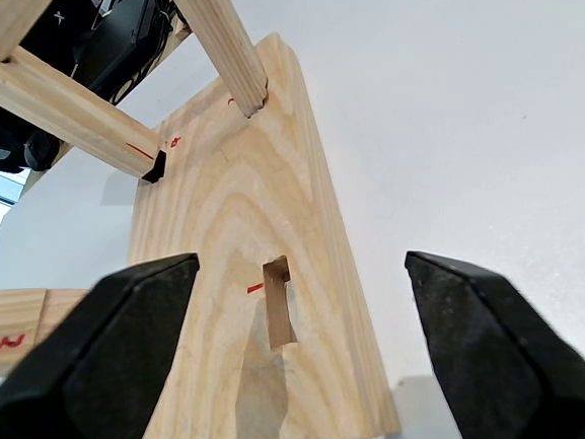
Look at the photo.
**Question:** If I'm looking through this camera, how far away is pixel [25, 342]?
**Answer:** 13.7cm

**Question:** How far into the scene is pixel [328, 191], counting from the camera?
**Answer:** 15.4cm

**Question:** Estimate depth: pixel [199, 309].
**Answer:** 14.3cm

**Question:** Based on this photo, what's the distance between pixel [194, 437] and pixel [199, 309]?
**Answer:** 5.1cm

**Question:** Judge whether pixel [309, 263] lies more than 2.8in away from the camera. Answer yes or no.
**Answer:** yes

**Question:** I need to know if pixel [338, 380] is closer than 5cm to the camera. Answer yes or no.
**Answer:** no

